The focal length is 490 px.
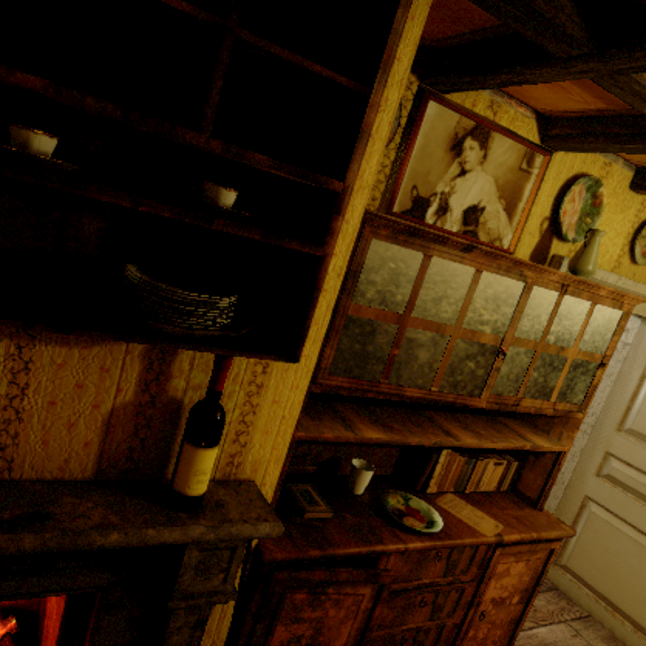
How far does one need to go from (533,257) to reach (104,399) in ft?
8.04

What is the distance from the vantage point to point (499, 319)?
2130 mm

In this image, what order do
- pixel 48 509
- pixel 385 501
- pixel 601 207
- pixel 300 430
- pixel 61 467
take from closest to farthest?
pixel 48 509 → pixel 61 467 → pixel 300 430 → pixel 385 501 → pixel 601 207

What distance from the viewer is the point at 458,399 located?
7.09ft

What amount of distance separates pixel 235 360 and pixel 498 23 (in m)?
1.46

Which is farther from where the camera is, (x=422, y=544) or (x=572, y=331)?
(x=572, y=331)

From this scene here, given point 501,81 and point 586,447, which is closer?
point 501,81

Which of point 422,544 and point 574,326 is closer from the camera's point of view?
point 422,544

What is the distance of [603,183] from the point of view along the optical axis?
300cm

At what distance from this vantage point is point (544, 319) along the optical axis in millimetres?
2377

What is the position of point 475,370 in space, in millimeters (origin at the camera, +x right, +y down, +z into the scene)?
(618, 194, 2161)

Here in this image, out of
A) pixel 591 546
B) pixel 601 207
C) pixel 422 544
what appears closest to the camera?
pixel 422 544

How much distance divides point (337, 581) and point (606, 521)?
272 cm

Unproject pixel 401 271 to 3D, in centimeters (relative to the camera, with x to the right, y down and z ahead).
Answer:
(27, -19, 184)

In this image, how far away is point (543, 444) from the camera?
8.98ft

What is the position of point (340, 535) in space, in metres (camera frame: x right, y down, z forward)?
(0.06, 0.85, 2.03)

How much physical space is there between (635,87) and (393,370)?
1231 mm

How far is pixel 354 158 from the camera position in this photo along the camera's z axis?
1.14 meters

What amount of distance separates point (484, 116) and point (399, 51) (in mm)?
1116

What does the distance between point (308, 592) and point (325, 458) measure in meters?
0.66

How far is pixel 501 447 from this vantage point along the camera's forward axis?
2.53 m

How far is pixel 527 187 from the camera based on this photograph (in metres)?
2.70

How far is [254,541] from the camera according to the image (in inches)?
69.8
